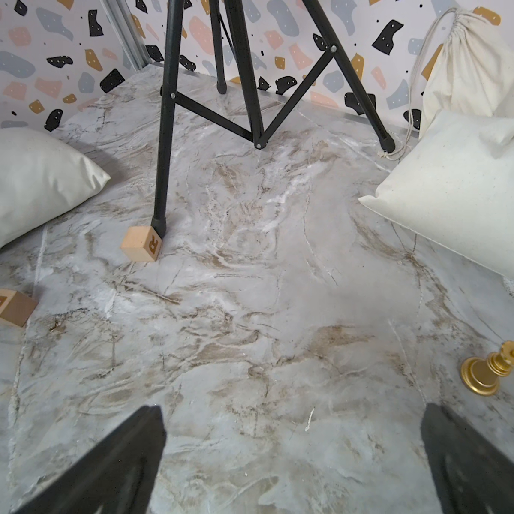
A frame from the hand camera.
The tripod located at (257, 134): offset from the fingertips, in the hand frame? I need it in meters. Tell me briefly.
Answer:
0.058 m left, 0.048 m up and 0.377 m forward.
